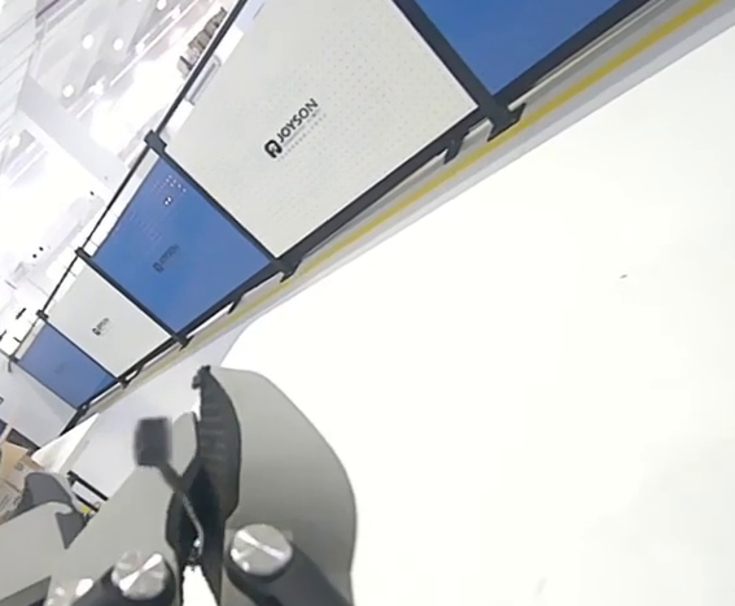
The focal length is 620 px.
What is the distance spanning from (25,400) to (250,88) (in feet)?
12.94

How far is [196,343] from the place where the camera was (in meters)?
3.90

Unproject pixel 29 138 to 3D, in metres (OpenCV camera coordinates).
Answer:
(-3.704, -1.854, 6.181)

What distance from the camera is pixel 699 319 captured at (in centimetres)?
29.6

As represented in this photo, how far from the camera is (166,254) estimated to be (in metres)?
3.69

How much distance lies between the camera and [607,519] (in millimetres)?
240

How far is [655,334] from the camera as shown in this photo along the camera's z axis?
306 millimetres

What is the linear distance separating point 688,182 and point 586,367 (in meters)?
0.12

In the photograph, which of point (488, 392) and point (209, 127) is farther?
point (209, 127)

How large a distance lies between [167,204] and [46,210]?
3697 mm

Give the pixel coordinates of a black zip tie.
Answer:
[152,440]

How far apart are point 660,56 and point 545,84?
51.3 cm

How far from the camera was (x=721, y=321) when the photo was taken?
288mm

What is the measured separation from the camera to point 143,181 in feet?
10.97

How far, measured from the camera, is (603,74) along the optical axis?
2.25m

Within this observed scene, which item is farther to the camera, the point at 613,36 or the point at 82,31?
the point at 82,31

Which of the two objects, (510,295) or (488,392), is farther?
(510,295)

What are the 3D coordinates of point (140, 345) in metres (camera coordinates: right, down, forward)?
(-1.760, 0.317, 4.382)
